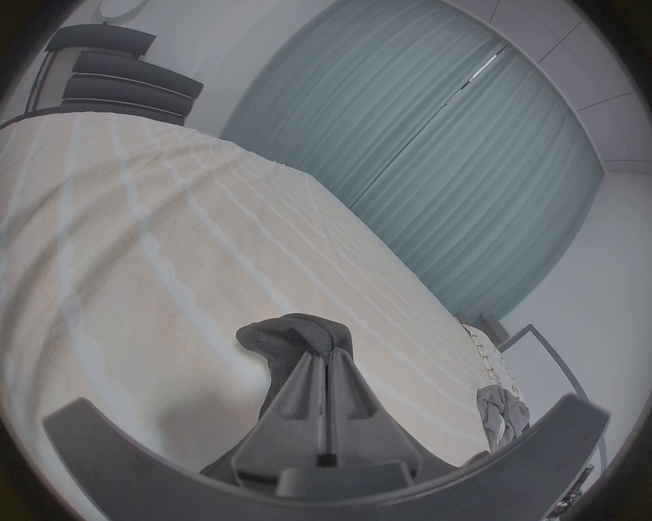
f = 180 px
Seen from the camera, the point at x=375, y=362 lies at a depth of 19.4 cm.
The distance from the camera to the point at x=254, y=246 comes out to 20.1 cm.
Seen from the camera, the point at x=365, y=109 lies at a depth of 107.8 cm.
